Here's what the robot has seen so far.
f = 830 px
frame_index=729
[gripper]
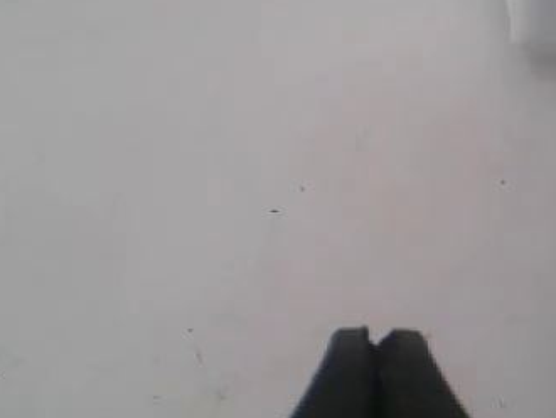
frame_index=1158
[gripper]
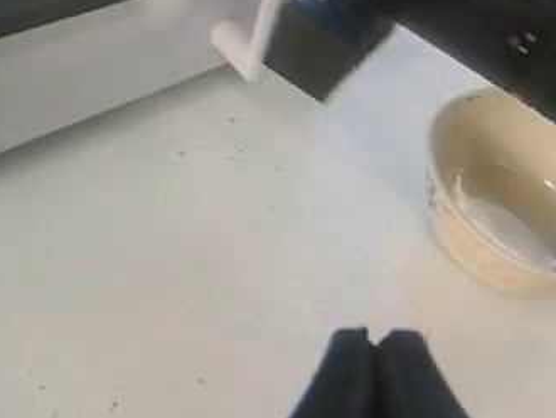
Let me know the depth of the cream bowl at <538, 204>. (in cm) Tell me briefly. 44.2 cm from the camera.
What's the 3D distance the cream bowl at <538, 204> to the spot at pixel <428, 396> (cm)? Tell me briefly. Roughly 37.0 cm.
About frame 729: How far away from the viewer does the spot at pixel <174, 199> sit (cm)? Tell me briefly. Roughly 33.3 cm.
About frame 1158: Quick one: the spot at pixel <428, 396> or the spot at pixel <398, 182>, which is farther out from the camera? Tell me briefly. The spot at pixel <398, 182> is further.
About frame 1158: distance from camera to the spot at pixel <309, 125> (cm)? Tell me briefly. Roughly 47.2 cm.
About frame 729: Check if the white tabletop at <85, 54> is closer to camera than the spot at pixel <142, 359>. Nope
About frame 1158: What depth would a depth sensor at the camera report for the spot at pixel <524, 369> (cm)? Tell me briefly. Depth: 39.2 cm.
